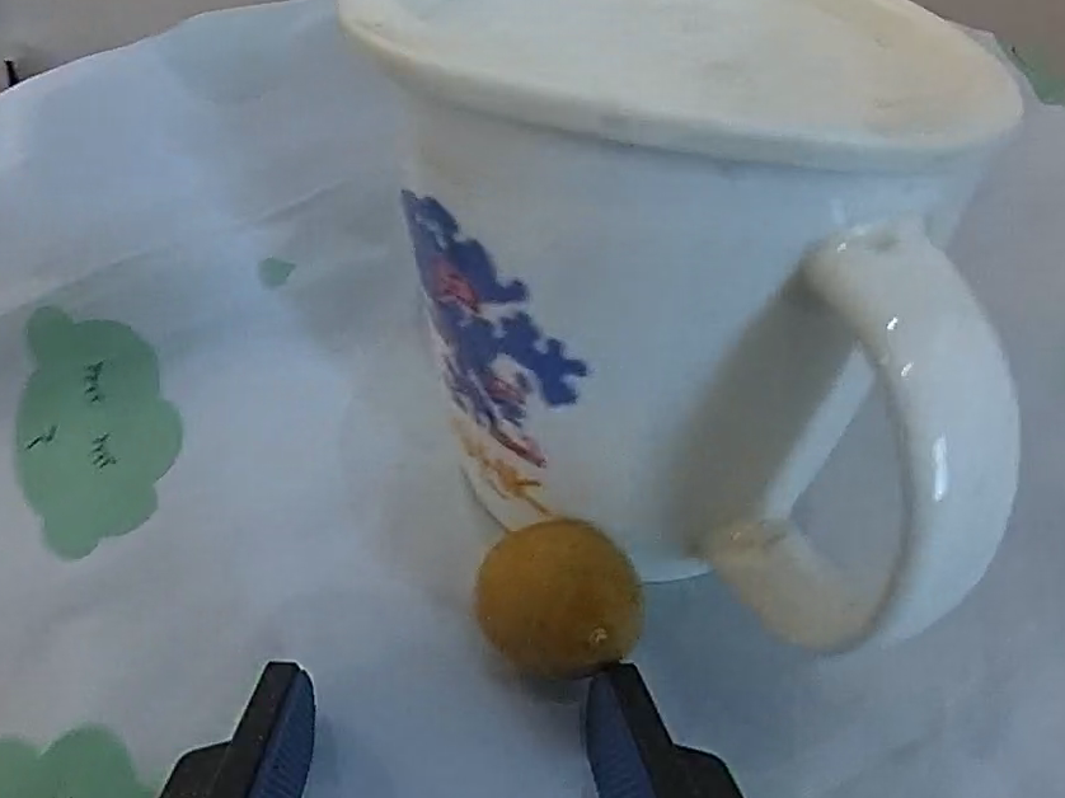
- In an unaltered print of this photo, which half, right or left, should you tell a friend to check for the mug?
[1] right
[2] left
- 1
- A time-of-flight sensor at the camera times light round trips. Which gives the longer round trip: the brownish round fruit at pixel x=559, y=596 or the mug?
[1] the mug
[2] the brownish round fruit
- 2
- If I'm setting the mug down, will it need less room than the brownish round fruit at pixel x=559, y=596?
[1] yes
[2] no
- 2
- Treating the image as a 2D array with row 0 at the bottom, is the brownish round fruit at pixel x=559, y=596 in a higher-numbered row than the mug?
[1] no
[2] yes
- 1
- Which would less easily pass through a narrow gap, the brownish round fruit at pixel x=559, y=596 or the mug?
[1] the mug
[2] the brownish round fruit
- 1
- Would the mug have a bigger row number than the brownish round fruit at pixel x=559, y=596 in an image array where row 0 is the top?
[1] yes
[2] no
- 2
